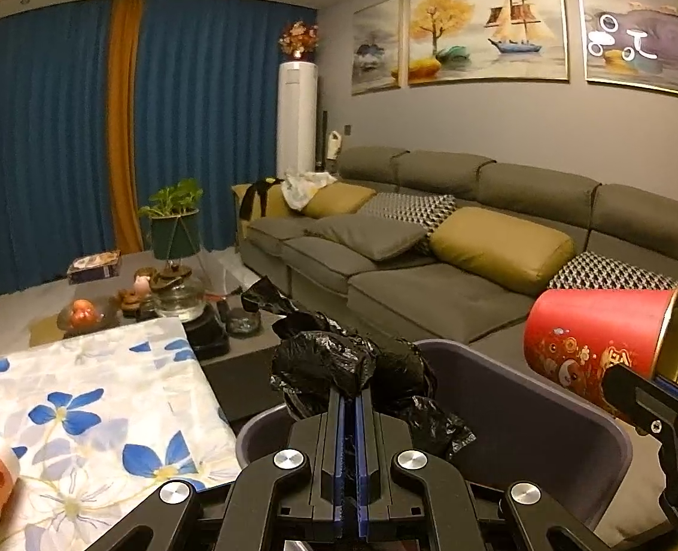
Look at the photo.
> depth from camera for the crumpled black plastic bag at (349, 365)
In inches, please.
5 in, roughly.
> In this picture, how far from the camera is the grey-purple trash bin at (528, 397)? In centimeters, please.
27 cm or so.
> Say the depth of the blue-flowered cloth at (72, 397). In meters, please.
0.32 m or so.
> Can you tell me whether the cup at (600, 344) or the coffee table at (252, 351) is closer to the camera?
The cup, it seems.
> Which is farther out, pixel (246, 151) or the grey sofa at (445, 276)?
Pixel (246, 151), it's more distant.
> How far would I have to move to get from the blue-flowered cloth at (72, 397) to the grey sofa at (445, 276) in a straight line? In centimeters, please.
Roughly 143 cm.
